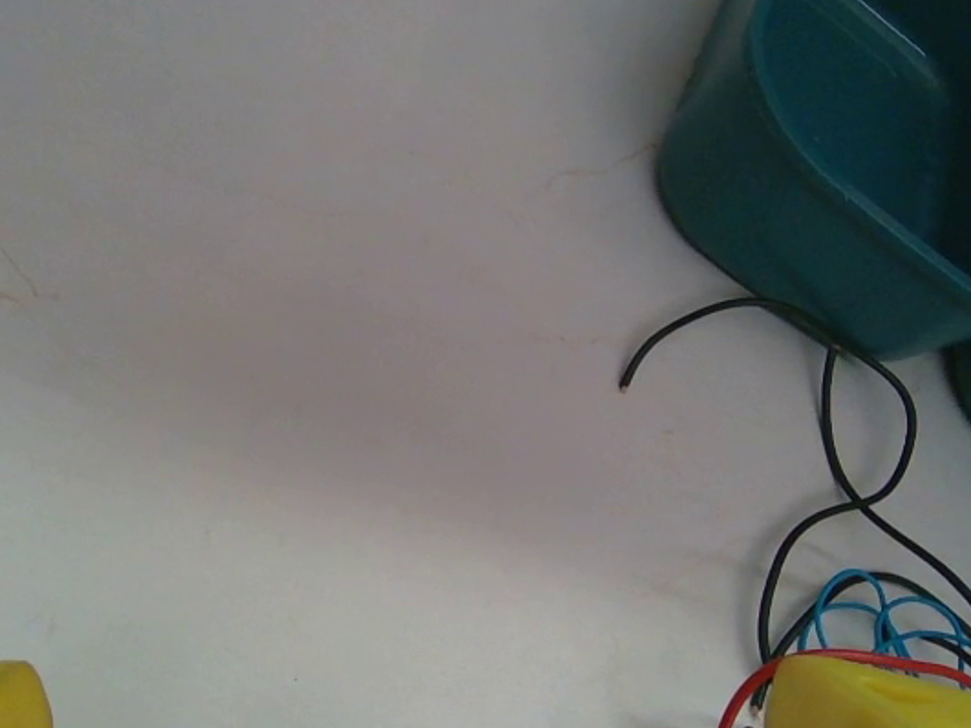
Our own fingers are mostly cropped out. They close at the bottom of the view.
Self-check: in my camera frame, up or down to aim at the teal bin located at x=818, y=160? Up.
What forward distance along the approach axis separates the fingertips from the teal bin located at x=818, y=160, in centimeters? Approximately 17.4 cm.
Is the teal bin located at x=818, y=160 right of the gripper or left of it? Right.
